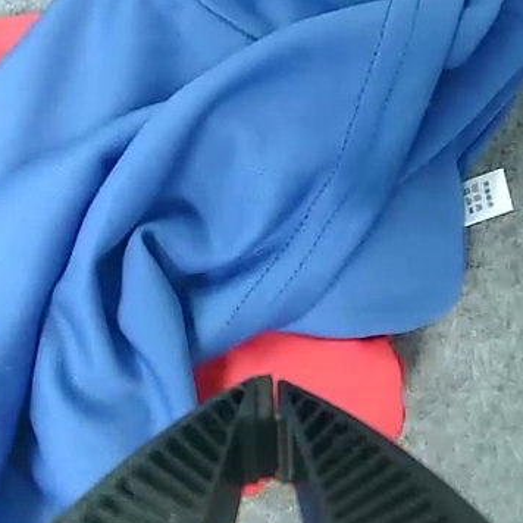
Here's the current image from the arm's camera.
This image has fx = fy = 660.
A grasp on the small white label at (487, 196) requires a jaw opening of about 0.6 inches.
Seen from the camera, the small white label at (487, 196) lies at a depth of 8.1 inches.
